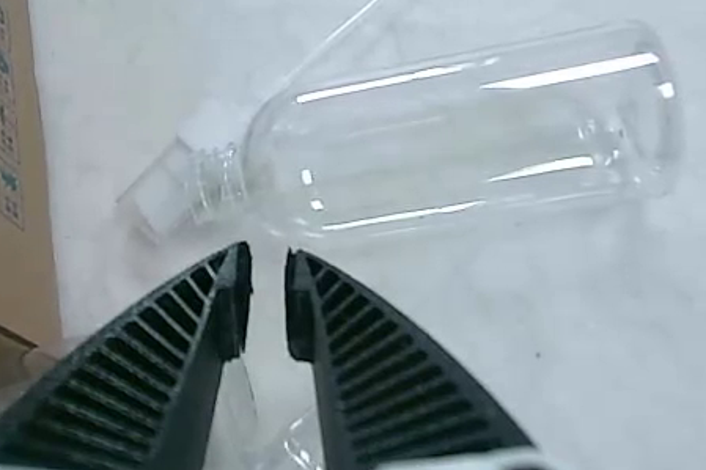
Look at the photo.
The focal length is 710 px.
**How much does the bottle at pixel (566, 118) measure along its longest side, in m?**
From one end to the other, the bottle at pixel (566, 118) is roughly 0.154 meters.

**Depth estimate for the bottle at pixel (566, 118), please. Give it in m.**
Relative to the camera, the bottle at pixel (566, 118) sits at a depth of 0.198 meters.

